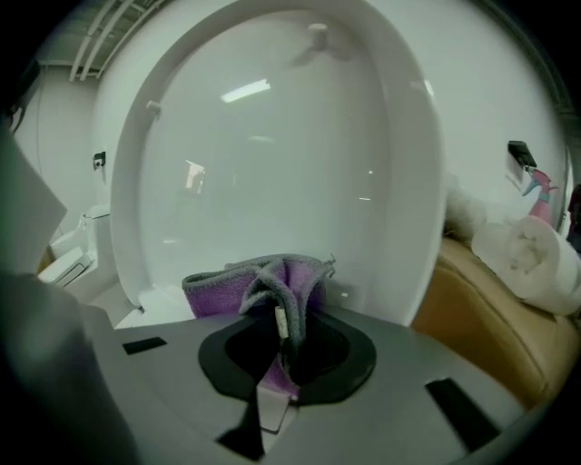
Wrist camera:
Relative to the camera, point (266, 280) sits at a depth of 3.5 inches.
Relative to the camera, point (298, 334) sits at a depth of 3.2 inches.
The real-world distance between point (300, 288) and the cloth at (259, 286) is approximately 1.2 inches.
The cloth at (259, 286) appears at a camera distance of 3.7 inches.
